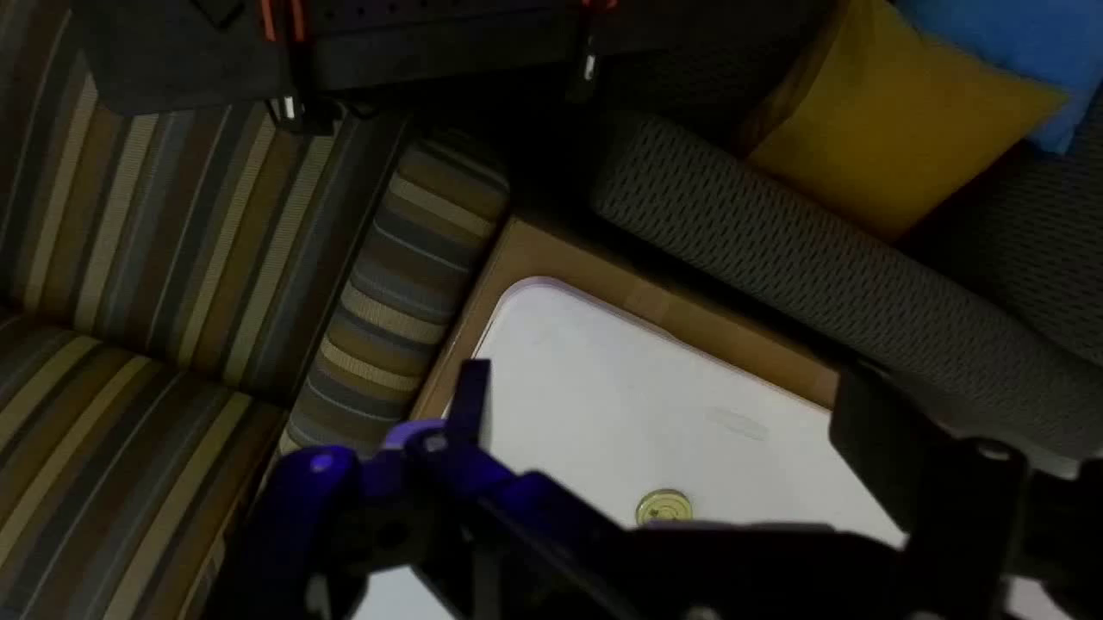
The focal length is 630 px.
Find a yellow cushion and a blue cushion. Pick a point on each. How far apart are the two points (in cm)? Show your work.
Yellow cushion: at (890, 117), depth ≈ 70.5 cm
Blue cushion: at (1036, 37), depth ≈ 67.4 cm
Gap in the image plane ≈ 15.7 cm
Depth gap = 70.5 - 67.4 = 3.1 cm
Total distance = √(gap in the image plane² + depth gap²) = √(15.7² + 3.1²) = 16.0 cm
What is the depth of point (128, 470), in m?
0.768
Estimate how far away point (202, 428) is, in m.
0.840
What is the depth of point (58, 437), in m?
0.760
